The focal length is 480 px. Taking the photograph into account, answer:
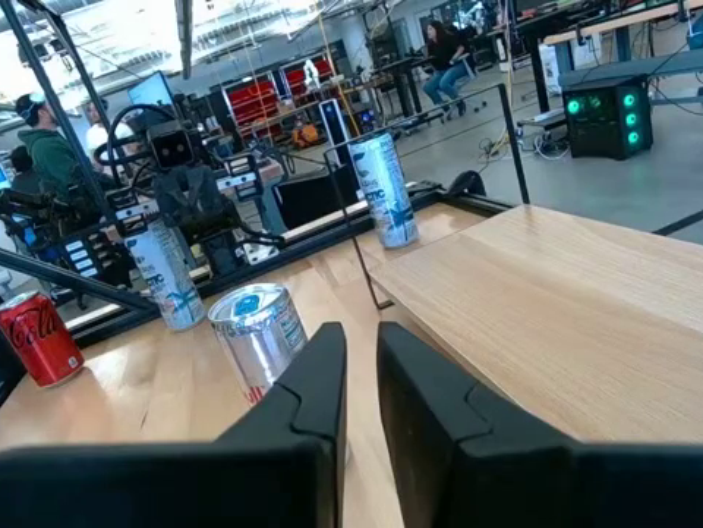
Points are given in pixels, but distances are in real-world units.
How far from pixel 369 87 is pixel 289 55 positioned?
74.4 centimetres

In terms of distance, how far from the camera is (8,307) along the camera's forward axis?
56.4cm

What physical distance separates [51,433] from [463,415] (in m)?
0.573

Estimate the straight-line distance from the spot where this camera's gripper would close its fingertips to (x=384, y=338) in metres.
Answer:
0.013

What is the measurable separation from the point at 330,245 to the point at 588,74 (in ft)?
10.866

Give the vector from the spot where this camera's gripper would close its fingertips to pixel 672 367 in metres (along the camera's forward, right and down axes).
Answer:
(0.155, 0.168, 0.036)

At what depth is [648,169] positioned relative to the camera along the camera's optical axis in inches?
107.67

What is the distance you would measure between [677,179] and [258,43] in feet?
10.302

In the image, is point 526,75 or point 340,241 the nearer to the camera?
point 340,241

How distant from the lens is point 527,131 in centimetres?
390.6

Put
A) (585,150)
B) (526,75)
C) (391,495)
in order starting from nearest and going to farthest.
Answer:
(391,495) < (585,150) < (526,75)

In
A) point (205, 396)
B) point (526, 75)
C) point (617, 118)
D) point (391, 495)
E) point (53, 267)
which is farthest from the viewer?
point (526, 75)

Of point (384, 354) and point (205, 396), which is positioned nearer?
point (384, 354)

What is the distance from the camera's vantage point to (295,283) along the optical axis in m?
0.675

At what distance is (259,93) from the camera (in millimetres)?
3982

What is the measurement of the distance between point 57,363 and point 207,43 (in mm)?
3847

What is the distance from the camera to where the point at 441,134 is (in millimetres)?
4182

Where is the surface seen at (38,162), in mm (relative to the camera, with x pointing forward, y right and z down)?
(2394, -1667, -544)

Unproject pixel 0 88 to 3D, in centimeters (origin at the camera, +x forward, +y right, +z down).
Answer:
(353.4, -278.7, -139.4)

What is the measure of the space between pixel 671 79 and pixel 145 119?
3.945 meters

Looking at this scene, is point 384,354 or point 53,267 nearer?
point 384,354

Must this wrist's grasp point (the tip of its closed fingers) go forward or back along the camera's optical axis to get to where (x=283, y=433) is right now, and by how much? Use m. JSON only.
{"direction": "back", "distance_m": 0.051}

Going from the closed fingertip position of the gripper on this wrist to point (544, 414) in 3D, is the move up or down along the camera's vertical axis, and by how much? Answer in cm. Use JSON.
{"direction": "down", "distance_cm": 6.1}

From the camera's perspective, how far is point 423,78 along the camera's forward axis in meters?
4.296

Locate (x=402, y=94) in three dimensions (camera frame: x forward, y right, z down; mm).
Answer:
(4271, 440, -1505)

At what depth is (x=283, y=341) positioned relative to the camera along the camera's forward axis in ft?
0.931

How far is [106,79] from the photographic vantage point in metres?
3.592
